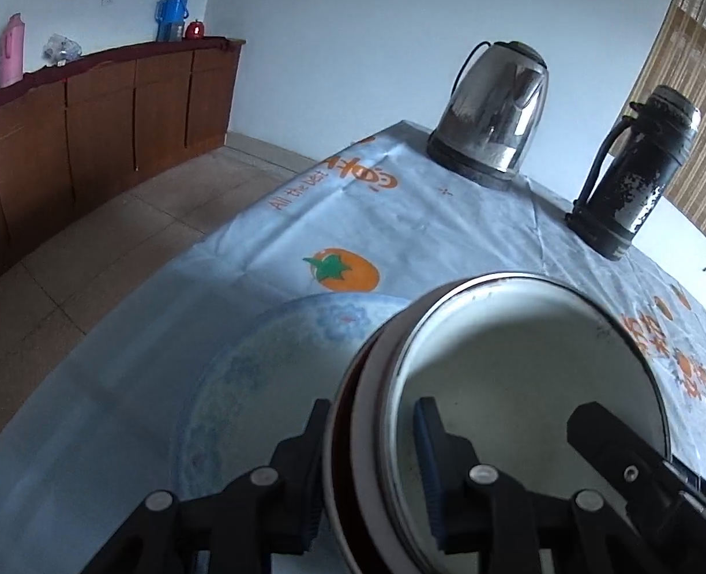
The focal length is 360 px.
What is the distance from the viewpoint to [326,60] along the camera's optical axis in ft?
5.61

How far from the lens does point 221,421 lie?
0.12m

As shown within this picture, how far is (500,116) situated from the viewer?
460 millimetres

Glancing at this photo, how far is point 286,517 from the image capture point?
64 mm

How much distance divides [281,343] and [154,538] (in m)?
0.10

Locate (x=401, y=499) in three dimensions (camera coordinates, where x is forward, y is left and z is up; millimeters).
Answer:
(63, -10, -44)

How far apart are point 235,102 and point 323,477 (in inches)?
98.93

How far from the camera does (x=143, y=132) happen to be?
1.53 metres

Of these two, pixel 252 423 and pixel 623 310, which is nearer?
pixel 252 423

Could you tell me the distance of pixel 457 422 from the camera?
12.6 centimetres

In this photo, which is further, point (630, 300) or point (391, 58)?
point (391, 58)

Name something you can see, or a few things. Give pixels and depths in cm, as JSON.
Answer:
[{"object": "handle", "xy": [593, 171], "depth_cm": 47.3}, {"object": "shiny steel electric kettle", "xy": [491, 116], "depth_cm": 46.4}, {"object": "table", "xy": [442, 226], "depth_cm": 36.2}]

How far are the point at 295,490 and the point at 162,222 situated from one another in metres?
1.73

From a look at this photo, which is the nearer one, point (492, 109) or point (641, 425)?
point (641, 425)

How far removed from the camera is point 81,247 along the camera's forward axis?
4.107 feet

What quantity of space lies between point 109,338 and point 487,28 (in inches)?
74.22

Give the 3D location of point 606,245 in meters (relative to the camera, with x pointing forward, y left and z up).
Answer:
(0.478, -0.421, 0.081)

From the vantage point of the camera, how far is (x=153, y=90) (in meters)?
1.41
